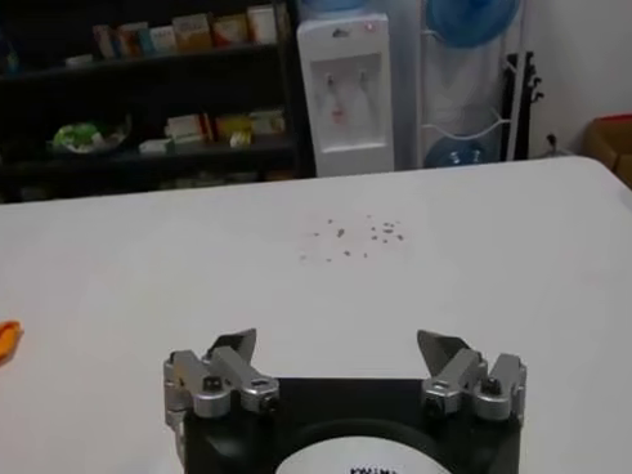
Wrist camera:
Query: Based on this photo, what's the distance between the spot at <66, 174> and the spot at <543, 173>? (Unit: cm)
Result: 222.2 cm.
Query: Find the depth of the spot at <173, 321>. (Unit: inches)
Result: 16.1 in.
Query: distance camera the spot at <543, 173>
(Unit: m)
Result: 0.546 m.
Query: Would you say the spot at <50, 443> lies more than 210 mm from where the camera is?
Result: Yes.
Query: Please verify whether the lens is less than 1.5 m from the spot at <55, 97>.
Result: No.
